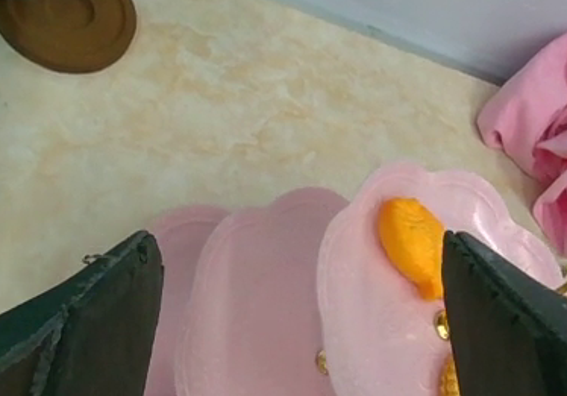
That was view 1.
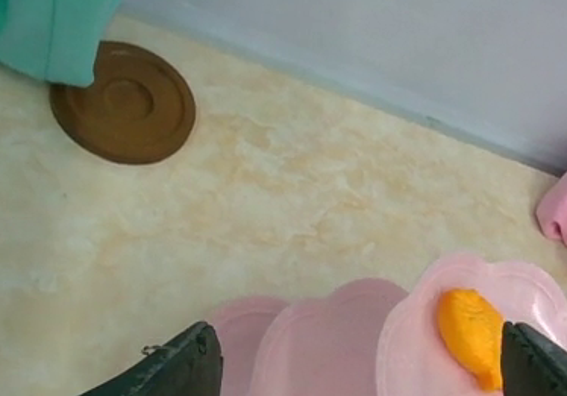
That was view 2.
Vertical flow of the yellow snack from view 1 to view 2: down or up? down
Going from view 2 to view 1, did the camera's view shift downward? yes
